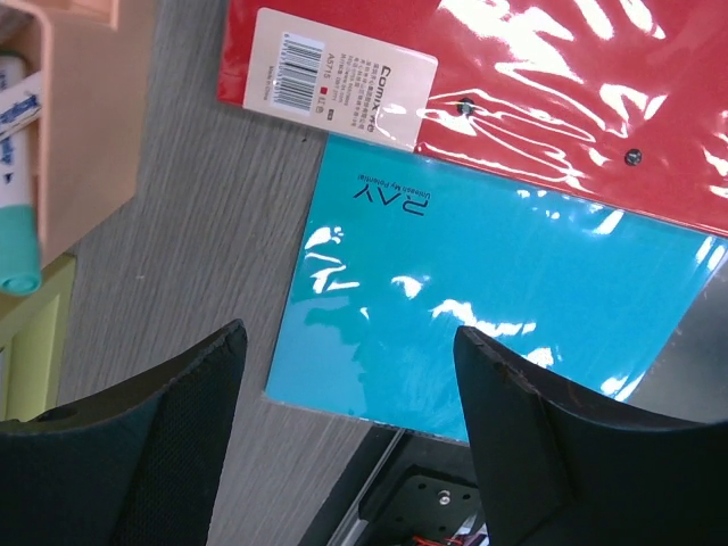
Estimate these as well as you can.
Give me the side offset to the marker near (21,279), measured from the fingertips. (in centimetres) Number only. Positive means right. -10.7
How far must the jaws travel forward to reach the level of the marker near (21,279)? (in centimetres) Number only. 0.9
Hey, is the red notebook within 40 cm of your fingertips right now? Yes.
